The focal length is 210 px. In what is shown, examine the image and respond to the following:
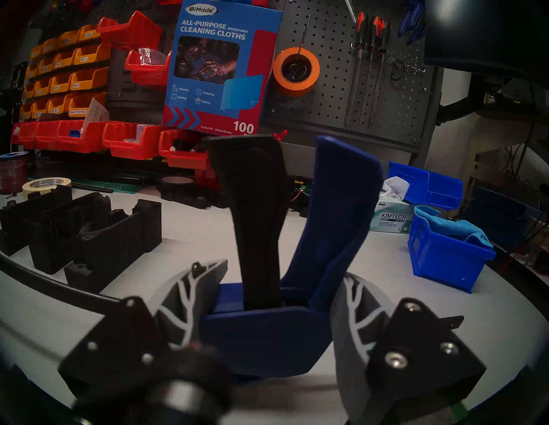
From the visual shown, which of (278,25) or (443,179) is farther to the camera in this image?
(443,179)

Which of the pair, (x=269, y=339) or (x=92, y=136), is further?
(x=92, y=136)

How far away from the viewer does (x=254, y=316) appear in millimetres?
93

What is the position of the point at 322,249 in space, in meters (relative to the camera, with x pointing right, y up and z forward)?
(0.024, -0.018, 0.095)

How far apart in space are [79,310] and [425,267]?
0.434 m

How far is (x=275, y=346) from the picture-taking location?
0.336 feet

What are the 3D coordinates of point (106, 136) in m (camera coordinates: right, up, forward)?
(-0.356, 0.161, 0.399)

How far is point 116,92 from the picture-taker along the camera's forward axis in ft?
1.739

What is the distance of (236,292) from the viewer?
0.353 feet

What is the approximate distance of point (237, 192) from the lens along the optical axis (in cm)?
8.0

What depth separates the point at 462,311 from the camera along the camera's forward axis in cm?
22.5

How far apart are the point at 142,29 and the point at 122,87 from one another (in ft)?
0.651

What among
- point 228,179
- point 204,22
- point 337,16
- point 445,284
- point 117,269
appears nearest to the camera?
point 228,179

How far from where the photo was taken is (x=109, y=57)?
1.595ft

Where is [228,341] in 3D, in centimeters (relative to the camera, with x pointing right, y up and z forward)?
(-2.1, -6.6, 9.9)

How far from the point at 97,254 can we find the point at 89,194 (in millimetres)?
139

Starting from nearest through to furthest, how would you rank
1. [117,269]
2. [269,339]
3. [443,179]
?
[269,339] < [117,269] < [443,179]

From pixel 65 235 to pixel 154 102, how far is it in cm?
49.6

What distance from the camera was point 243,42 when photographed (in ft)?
1.056

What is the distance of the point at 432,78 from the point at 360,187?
71.8 centimetres

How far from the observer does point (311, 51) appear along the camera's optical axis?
1.642 feet

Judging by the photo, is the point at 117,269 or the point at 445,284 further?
the point at 445,284

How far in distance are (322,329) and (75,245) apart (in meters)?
0.219
